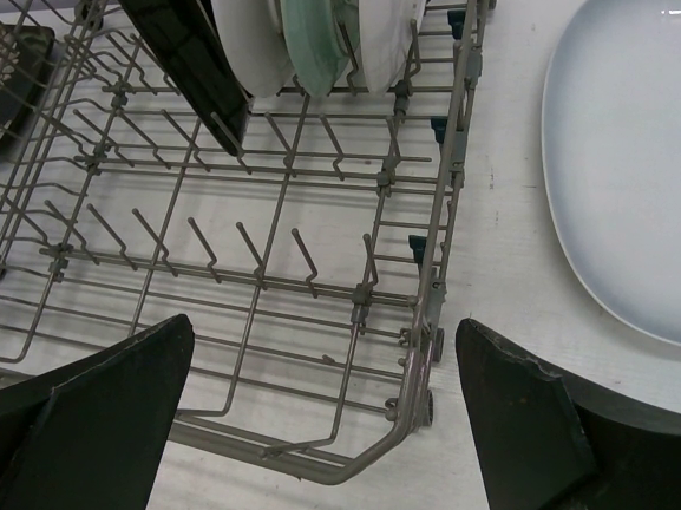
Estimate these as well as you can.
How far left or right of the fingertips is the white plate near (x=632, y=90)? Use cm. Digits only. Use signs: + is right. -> +24.8
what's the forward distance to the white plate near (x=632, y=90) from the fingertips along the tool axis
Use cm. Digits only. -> 28.5
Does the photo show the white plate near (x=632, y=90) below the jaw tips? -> no
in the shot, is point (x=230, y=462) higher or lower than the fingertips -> lower
